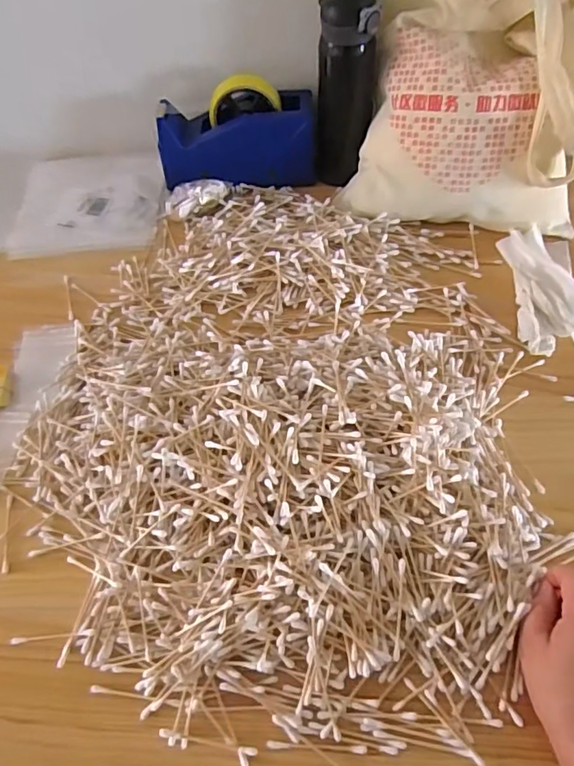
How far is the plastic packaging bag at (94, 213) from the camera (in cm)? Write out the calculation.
Edge pixels: (17, 211), (162, 197)
True span ≈ 19.9 cm
Apparent span = √((162 - 17)² + (211 - 197)²) = 146 px
Focal length ≈ 510 px
Depth = focal length × true span / apparent span = 510 × 19.9 / 146 = 69.5 cm
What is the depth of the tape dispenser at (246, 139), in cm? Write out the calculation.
Edge pixels: (157, 132), (315, 132)
True span ≈ 20.5 cm
Apparent span = 315 - 157 = 158 px
Depth = focal length × true span / apparent span = 510 × 20.5 / 158 = 66.2 cm
